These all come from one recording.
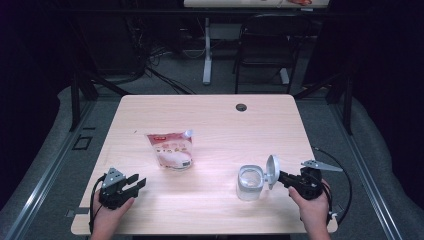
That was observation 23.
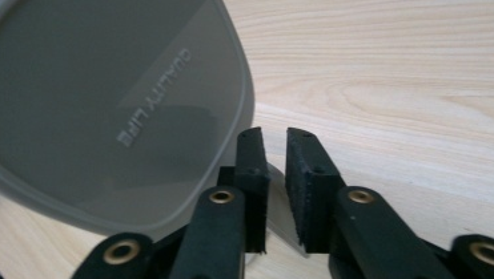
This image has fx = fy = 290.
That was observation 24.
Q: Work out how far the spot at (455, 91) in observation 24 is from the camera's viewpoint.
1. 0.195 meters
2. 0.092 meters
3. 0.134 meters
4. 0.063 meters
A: 1
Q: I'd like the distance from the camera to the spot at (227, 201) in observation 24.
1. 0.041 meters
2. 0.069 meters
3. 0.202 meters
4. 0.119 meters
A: 2
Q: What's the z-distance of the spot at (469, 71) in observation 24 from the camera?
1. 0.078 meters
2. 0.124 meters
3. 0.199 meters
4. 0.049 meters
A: 3
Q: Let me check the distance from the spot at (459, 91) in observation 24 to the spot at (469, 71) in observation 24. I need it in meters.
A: 0.019 meters
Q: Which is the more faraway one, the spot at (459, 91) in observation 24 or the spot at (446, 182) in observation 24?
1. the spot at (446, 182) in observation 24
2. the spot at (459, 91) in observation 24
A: 2
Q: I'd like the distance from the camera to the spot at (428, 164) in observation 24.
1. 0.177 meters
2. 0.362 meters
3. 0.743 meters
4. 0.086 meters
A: 1
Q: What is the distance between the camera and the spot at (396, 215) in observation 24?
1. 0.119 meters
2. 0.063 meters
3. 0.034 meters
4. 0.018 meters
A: 2
